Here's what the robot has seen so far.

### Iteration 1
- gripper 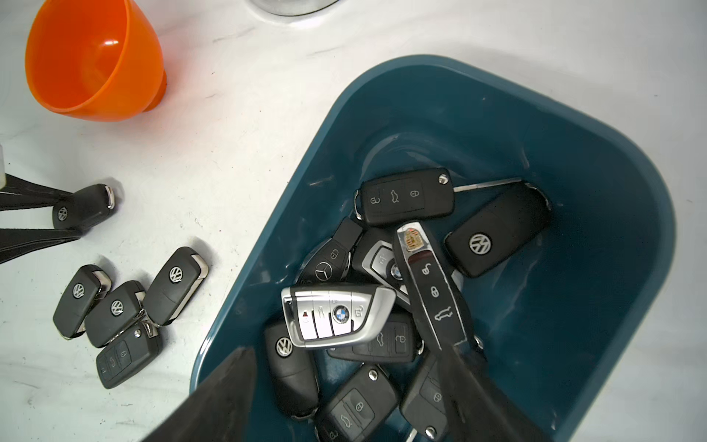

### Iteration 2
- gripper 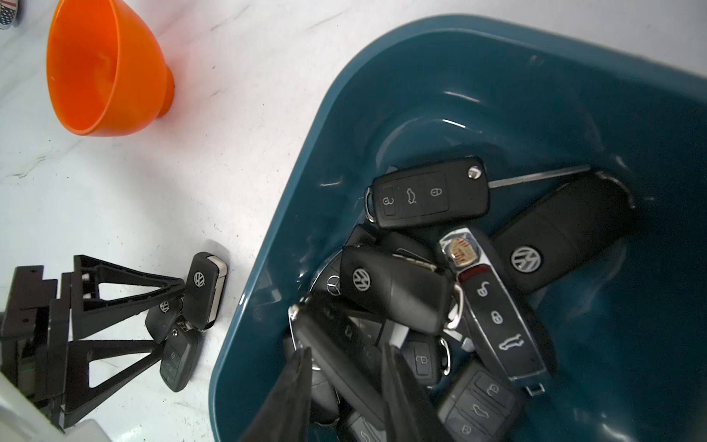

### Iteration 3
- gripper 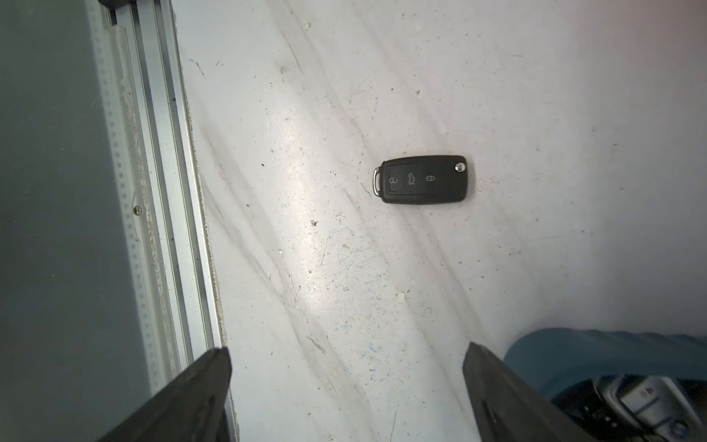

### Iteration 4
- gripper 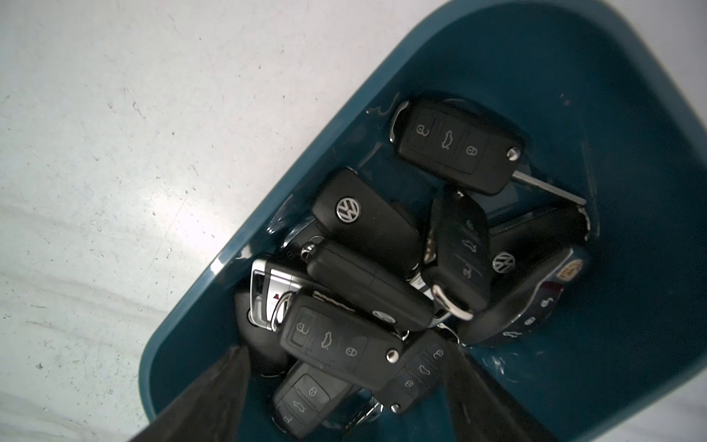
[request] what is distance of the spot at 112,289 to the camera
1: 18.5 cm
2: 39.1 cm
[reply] 1
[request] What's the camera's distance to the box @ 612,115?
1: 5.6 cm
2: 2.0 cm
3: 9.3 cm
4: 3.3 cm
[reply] 3
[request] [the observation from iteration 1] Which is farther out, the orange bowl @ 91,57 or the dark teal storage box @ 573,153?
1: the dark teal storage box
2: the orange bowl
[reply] 2
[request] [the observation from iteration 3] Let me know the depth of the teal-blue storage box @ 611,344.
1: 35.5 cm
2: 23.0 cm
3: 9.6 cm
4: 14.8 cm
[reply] 4
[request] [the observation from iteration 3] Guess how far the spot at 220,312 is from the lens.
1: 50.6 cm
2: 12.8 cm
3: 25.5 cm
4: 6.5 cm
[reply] 3
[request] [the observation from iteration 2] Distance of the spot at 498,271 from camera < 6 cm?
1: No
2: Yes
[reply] 1
